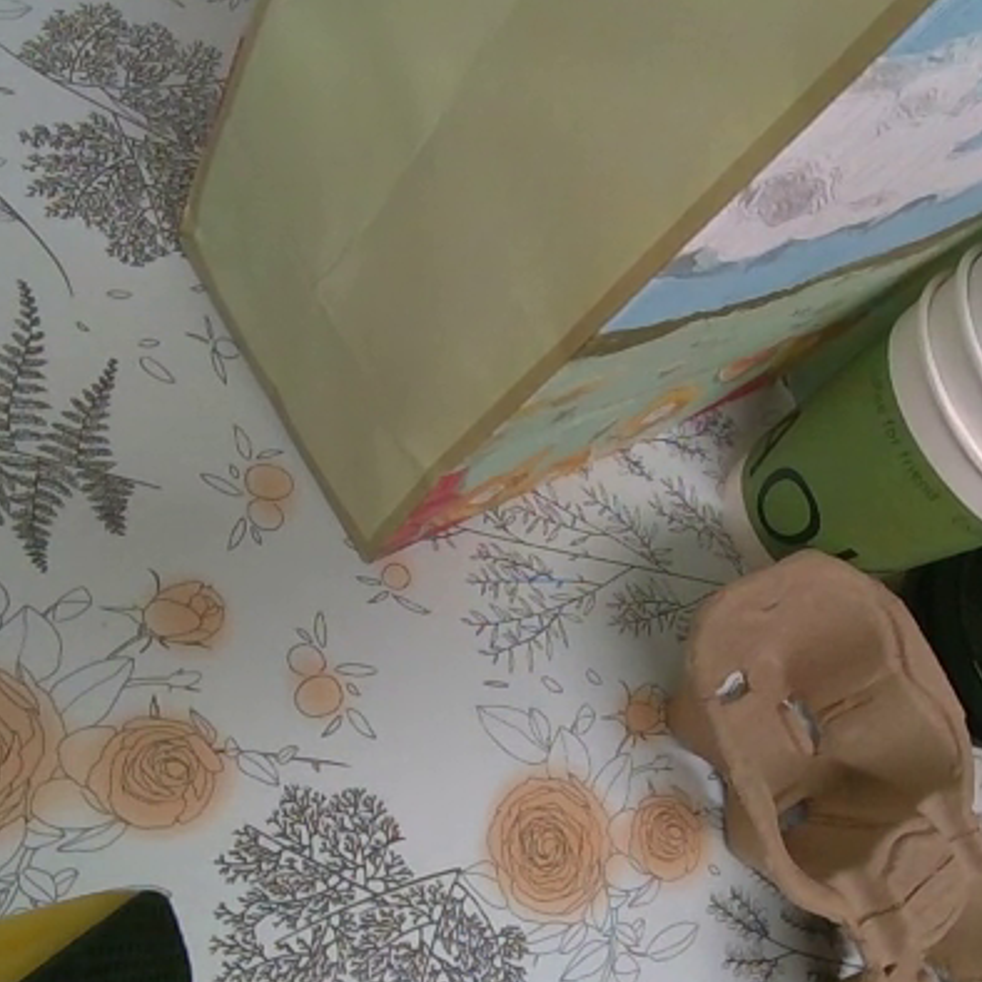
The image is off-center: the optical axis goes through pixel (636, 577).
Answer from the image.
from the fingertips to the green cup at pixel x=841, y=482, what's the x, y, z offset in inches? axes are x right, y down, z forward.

[2.5, -2.6, 8.7]

